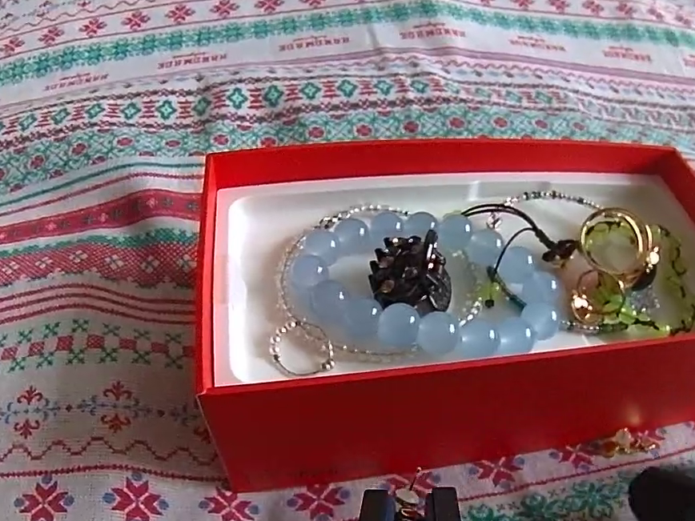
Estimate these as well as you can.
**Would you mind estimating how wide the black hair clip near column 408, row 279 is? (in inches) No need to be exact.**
about 1 in

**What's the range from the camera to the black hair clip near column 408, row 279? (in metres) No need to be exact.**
about 0.17 m

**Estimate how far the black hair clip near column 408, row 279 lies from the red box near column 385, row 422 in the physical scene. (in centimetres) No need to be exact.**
about 4 cm

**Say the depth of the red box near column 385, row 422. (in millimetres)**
about 153 mm

